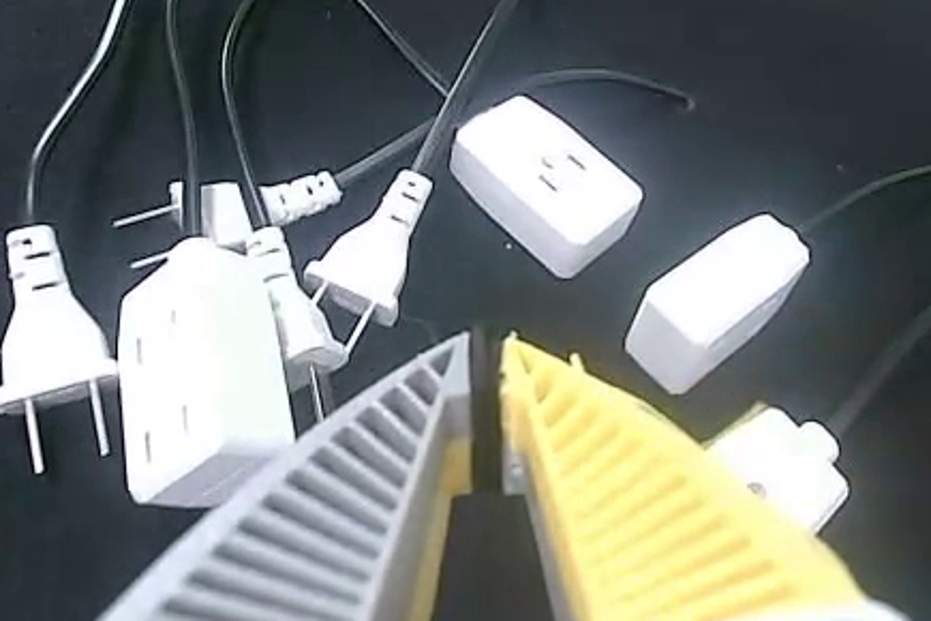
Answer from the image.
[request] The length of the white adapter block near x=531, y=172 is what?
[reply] Estimated 50 mm.
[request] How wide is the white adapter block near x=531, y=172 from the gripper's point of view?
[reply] Looks like 33 mm.
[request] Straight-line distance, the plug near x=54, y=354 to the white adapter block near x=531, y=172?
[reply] 117 mm
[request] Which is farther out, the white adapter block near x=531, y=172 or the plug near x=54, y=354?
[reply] That would be the white adapter block.
